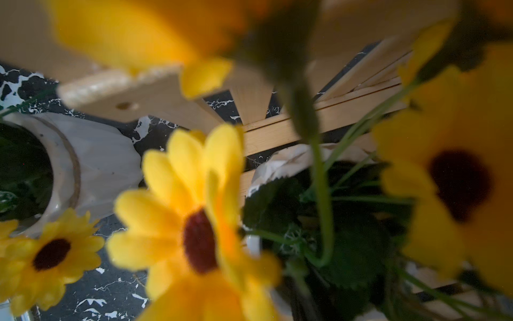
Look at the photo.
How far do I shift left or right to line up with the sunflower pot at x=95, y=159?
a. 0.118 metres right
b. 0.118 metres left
b. 0.118 metres left
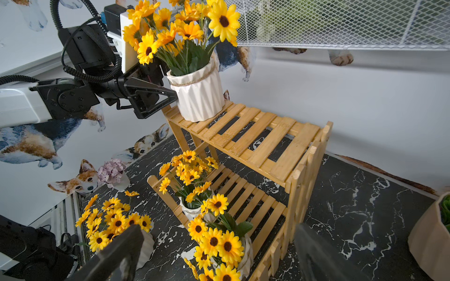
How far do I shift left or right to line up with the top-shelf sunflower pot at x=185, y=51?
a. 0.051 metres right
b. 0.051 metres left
b. 0.051 metres left
